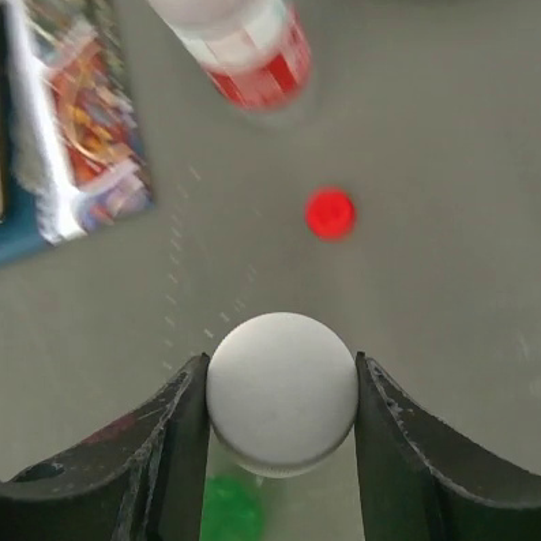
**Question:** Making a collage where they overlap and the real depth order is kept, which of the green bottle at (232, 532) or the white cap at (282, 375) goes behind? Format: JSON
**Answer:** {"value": "the green bottle"}

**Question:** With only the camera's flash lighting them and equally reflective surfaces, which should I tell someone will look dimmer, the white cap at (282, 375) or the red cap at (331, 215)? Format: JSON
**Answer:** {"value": "the red cap"}

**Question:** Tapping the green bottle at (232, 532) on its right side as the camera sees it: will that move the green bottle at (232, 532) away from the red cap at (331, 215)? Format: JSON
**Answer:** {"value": "yes"}

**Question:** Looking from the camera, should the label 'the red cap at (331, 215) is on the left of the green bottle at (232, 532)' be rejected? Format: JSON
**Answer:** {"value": "yes"}

